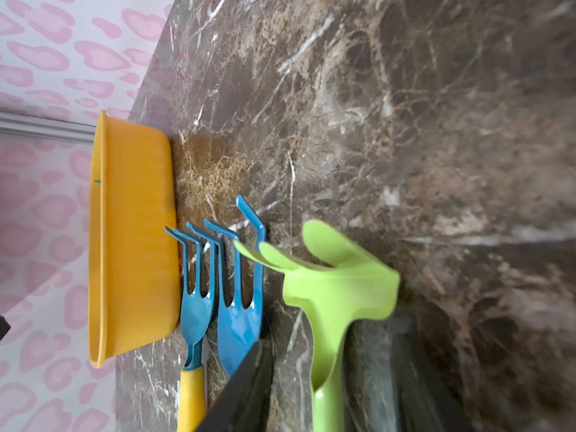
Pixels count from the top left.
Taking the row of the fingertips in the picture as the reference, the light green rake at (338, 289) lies above it.
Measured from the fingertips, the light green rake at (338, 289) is 1.1 inches away.
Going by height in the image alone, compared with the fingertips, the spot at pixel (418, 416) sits lower.
